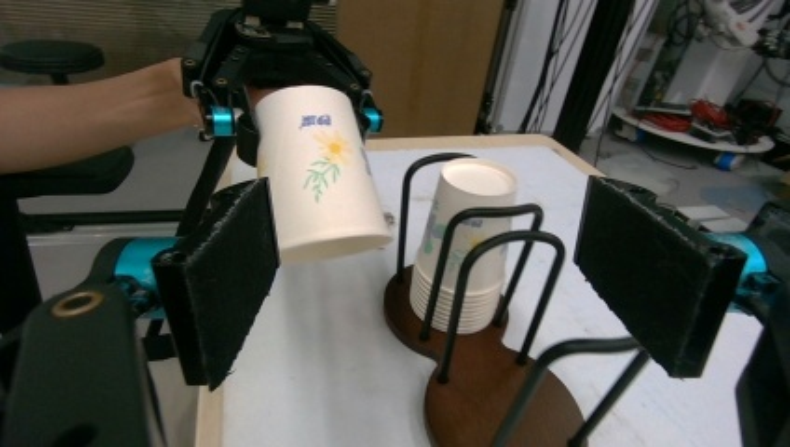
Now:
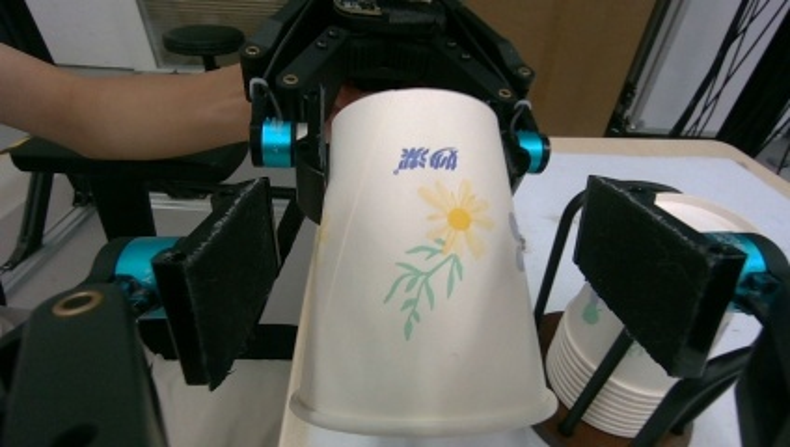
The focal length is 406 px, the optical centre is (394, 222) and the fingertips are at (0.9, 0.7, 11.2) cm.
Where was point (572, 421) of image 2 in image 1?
[426, 329]
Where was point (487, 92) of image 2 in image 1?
[343, 85]
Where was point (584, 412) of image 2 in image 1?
[431, 320]
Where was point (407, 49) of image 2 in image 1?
[289, 59]
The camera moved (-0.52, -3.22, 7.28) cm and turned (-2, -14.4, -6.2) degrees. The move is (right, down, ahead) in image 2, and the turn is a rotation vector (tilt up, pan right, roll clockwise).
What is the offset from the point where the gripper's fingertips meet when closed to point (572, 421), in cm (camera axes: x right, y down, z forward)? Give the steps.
Same point in image 1: (426, 329)
Lens distortion: small
With the camera's turn undone = (426, 329) rotated by (2, 14.4, 6.2) degrees = (520, 327)
Shift in y = 327 - 421 = -94 px
Pixels from centre = 327 - 222 = 105 px
Depth = (focal length × move down - pixels from centre × move ahead) / shift = (406 × (-3.22) - 105 × 7.28) / (-94) = (-1307.32 - 764.4) / (-94) = -2071.72 / (-94) = 22.0 cm
Right of the camera ≈ 9.8 cm
Down from the camera ≈ 10.9 cm
Offset = (right, down, depth) - fingertips = (9.8, 10.9, 22.0) - (0.9, 0.7, 11.2) = (8.9, 10.2, 10.8) cm
Is that point where the fingertips would close? no
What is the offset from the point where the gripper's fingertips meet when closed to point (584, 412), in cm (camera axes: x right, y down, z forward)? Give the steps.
Same point in image 1: (431, 320)
Lens distortion: small
With the camera's turn undone = (431, 320) rotated by (2, 14.4, 6.2) degrees = (527, 319)
Shift in y = 319 - 412 = -93 px
Pixels from centre = 319 - 222 = 97 px
Depth = (focal length × move down - pixels from centre × move ahead) / shift = (406 × (-3.22) - 97 × 7.28) / (-93) = (-1307.32 - 706.16) / (-93) = -2013.48 / (-93) = 21.7 cm
Right of the camera = (x - centre x) × depth / focal length = (584 - 394) × 21.7 / 406 = 10.2 cm
Down from the camera = (y - centre y) × depth / focal length = (412 - 222) × 21.7 / 406 = 10.2 cm
Offset = (right, down, depth) - fingertips = (10.2, 10.2, 21.7) - (0.9, 0.7, 11.2) = (9.3, 9.5, 10.5) cm
Is that point where the fingertips would close? no
